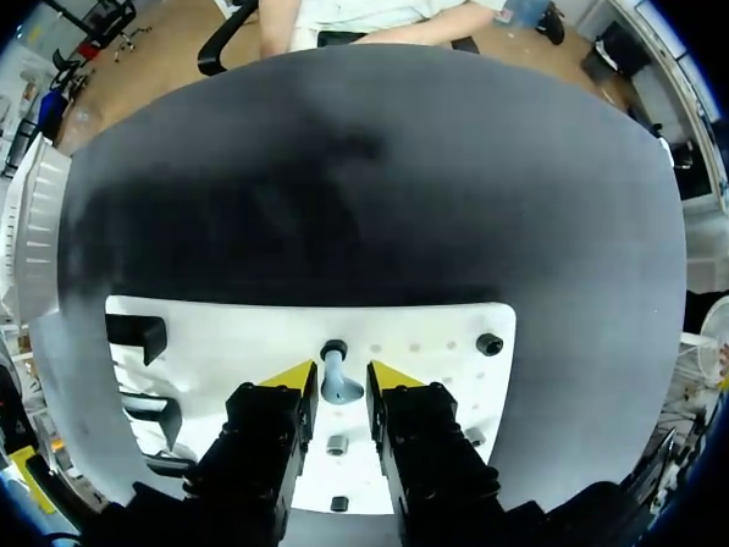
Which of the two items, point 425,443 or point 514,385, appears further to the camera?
point 514,385

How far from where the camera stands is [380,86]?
13.6 cm

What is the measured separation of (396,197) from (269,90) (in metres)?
0.119

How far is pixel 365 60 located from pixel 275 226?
0.134 meters

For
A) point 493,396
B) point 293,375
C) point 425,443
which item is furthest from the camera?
point 493,396

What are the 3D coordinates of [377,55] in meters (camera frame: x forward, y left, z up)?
(0.136, -0.012, 0.156)

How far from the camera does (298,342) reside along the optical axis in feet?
0.421

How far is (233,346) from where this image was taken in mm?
129

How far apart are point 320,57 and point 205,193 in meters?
0.127

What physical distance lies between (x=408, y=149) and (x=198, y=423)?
225mm

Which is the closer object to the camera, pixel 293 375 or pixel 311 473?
pixel 293 375

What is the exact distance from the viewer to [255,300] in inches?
5.40

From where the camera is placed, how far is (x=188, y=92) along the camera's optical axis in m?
0.140

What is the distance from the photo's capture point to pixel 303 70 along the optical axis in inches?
5.40

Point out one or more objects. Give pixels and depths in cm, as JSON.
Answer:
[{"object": "earbud", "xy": [337, 382], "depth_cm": 9.0}]

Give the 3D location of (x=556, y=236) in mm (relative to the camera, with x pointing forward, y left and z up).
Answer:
(133, -125, 24)

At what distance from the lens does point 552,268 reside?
0.437ft

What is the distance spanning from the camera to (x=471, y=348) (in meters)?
0.127
